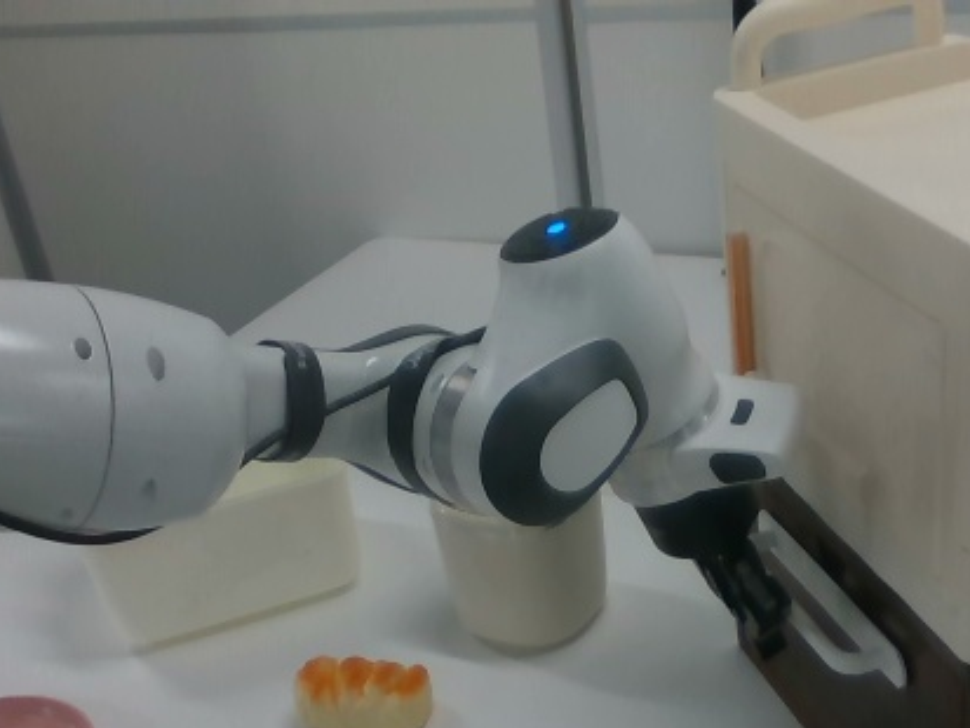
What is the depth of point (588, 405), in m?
0.759
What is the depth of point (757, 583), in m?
0.904
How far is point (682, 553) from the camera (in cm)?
90.0
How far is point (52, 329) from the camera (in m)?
0.585
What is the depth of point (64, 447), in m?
0.584
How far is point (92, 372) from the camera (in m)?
0.588
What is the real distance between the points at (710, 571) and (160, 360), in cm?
42.8
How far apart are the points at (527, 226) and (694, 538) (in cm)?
22.0
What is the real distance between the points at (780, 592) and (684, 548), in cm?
6.8
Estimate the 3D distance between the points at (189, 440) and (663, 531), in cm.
36.0
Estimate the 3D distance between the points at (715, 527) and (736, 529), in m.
0.016
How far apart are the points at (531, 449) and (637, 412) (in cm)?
7.2
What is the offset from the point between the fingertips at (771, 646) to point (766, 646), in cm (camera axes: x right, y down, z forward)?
-0.6, -0.1, -2.0
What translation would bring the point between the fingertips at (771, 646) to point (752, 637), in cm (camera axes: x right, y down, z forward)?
-1.6, -0.8, -2.0
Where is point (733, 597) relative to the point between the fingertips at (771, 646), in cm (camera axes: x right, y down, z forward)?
-3.3, -3.6, -5.3
